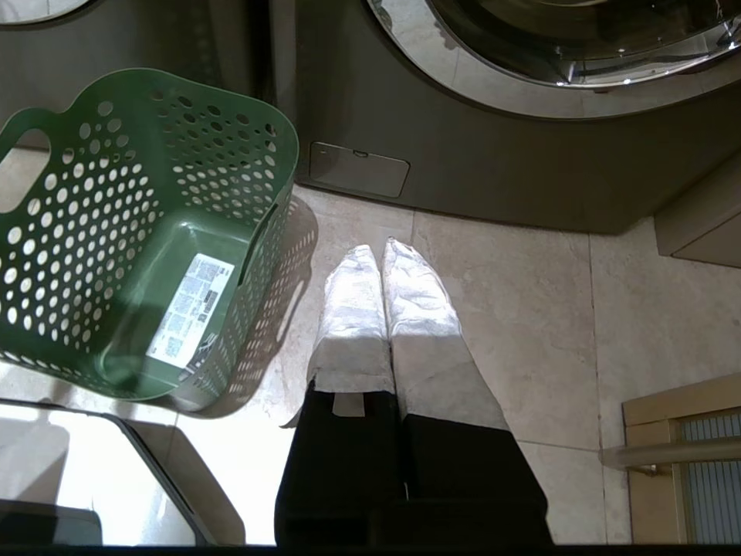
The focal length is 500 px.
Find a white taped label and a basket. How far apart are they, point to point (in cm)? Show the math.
White taped label: at (190, 311), depth ≈ 83.6 cm
Basket: at (110, 279), depth ≈ 77.7 cm
Gap across the image ≈ 11.9 cm
Depth gap = 83.6 - 77.7 = 5.9 cm
Distance = √(gap across the image² + depth gap²) = √(11.9² + 5.9²) = 13.3 cm
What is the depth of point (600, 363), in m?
0.854
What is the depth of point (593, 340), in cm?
86.8
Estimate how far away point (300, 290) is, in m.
0.867
